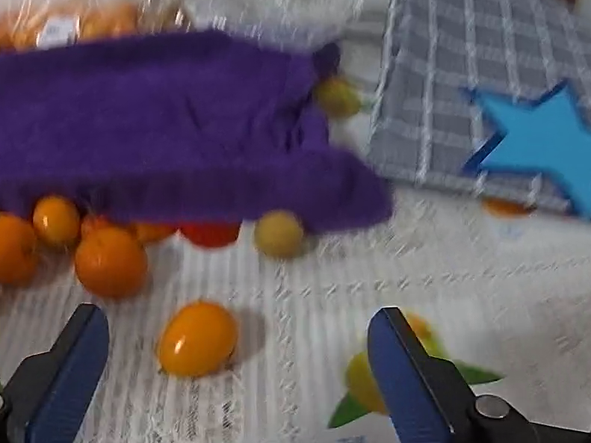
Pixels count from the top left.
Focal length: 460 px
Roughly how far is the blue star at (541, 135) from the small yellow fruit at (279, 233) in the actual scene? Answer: They're about 22 centimetres apart.
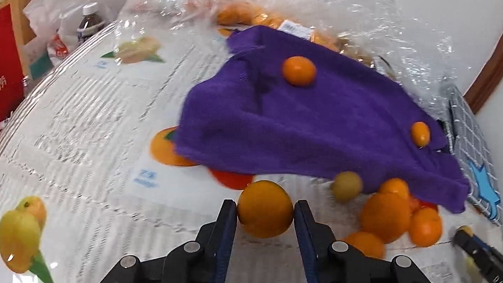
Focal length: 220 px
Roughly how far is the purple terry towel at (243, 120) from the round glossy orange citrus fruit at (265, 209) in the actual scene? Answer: They're about 6 centimetres apart.
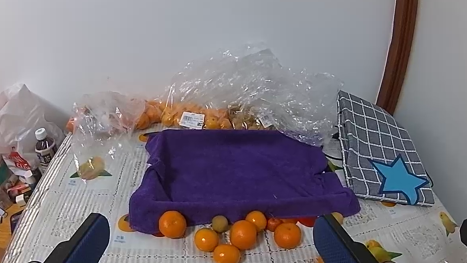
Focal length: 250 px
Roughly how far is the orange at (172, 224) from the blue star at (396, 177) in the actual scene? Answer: They're about 48 centimetres apart.
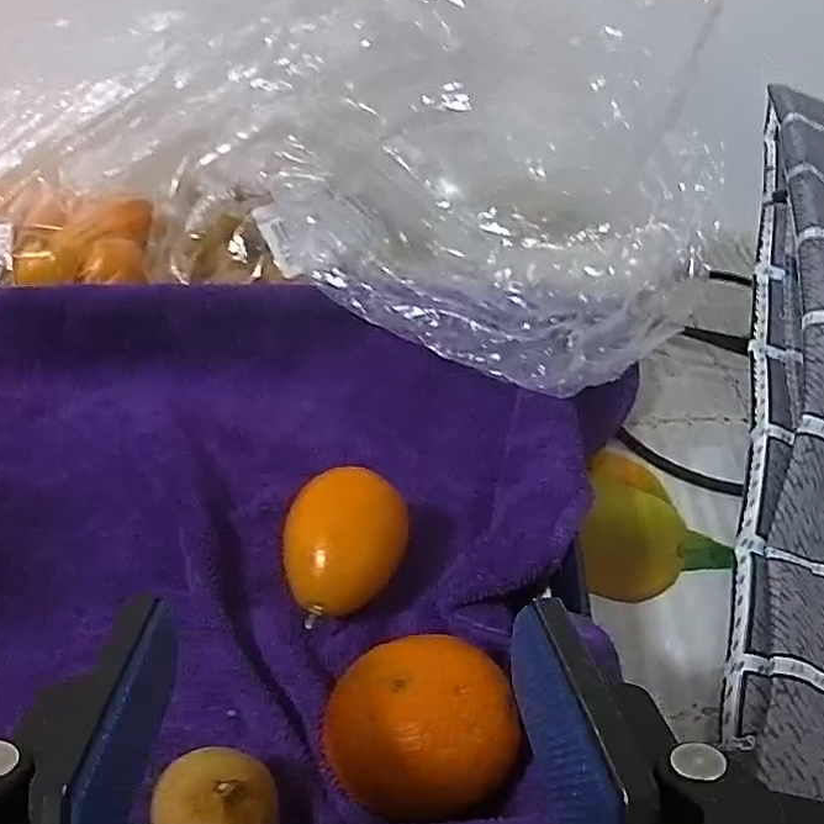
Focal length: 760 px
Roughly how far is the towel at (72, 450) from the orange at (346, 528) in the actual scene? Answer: They're about 12 centimetres apart.
